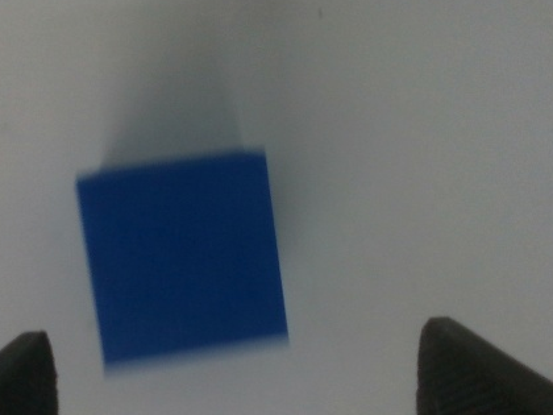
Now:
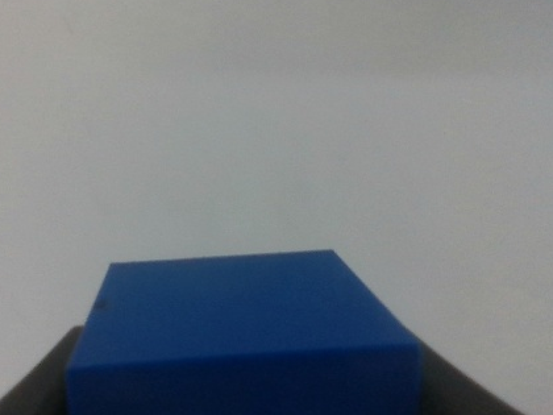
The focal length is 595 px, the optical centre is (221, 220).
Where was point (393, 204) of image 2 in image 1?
[423, 228]
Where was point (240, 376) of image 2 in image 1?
moved
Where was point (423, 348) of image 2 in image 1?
on the gripper
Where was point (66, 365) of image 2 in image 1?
on the gripper
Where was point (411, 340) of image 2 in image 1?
on the gripper
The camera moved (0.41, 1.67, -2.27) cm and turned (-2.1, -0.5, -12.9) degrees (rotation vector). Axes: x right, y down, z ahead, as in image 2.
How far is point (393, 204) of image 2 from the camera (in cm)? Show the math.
Match in image 1: (423, 228)
Lens distortion: small
With the camera's turn undone = (423, 228) rotated by (2.1, 0.5, 12.9) degrees = (424, 252)
Parallax in y = 252 - 204 = 48 px
Pixels from centre = 252 - 220 = 32 px
Depth = (focal length * move down - pixels from centre * move ahead) / parallax = (595 * 1.67 - 32 * (-2.27)) / 48 = (993.65 - (-72.64)) / 48 = 1066.29 / 48 = 22.2 cm
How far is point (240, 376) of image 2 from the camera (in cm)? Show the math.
Match in image 1: it moved, so can't triangulate
Estimated depth ≈ 9.8 cm
